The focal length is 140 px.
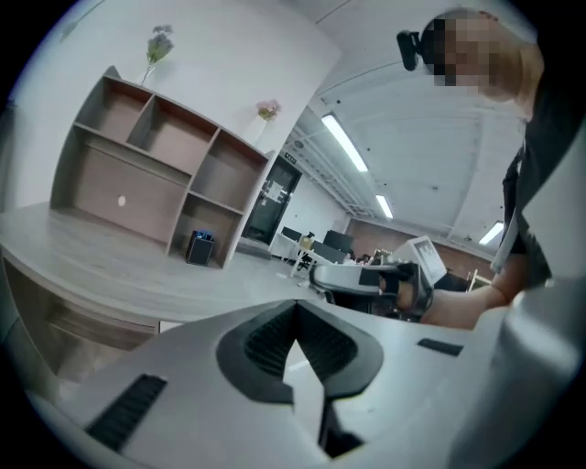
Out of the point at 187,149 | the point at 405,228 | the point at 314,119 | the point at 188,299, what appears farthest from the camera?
the point at 405,228

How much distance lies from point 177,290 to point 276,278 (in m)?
1.924

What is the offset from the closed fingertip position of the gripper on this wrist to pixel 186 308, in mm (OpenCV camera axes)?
(-230, 99, 115)

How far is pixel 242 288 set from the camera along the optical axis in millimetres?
418

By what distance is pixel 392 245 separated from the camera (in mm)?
3300

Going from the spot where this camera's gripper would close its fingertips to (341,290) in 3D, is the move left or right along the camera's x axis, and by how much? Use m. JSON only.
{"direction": "right", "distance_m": 0.035}

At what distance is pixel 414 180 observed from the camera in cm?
169.1

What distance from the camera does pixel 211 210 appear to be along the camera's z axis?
0.478 m

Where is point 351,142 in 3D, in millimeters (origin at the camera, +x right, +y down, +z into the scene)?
(629, -1011, 1283)

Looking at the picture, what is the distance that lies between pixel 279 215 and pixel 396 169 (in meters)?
2.374

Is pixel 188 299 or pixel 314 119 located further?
pixel 314 119

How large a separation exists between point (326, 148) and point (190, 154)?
2199 mm

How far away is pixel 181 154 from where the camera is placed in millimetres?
360

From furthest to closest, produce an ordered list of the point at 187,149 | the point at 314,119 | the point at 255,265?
1. the point at 255,265
2. the point at 314,119
3. the point at 187,149

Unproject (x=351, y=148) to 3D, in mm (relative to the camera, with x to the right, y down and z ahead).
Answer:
(664, -993, 1377)

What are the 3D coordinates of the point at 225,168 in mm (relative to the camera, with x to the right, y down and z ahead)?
(-254, -252, 461)

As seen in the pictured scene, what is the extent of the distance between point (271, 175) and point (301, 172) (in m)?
0.735

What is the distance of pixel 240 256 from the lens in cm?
237.3

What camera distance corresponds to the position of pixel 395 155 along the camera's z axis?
1476 millimetres

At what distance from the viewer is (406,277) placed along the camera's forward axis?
0.111m

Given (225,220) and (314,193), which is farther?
(314,193)

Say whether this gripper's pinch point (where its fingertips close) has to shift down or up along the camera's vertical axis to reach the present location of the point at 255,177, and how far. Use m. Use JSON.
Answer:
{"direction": "up", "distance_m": 0.290}

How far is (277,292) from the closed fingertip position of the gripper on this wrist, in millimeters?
1737

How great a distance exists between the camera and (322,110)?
1.259m

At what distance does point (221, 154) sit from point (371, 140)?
6.239ft

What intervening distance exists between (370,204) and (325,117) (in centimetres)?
278.3

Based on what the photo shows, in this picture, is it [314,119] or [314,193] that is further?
[314,193]
